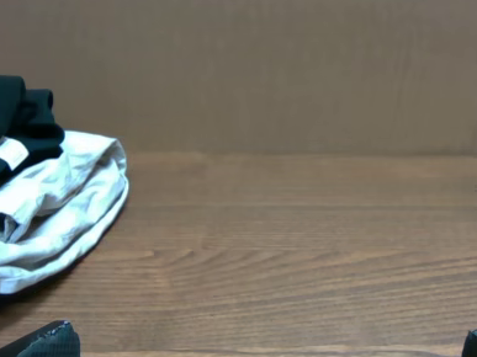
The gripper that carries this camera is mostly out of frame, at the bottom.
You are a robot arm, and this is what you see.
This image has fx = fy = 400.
how far from the cloth at pixel column 14, row 236 are the gripper tips right now
A. 295 mm
B. 430 mm
A.
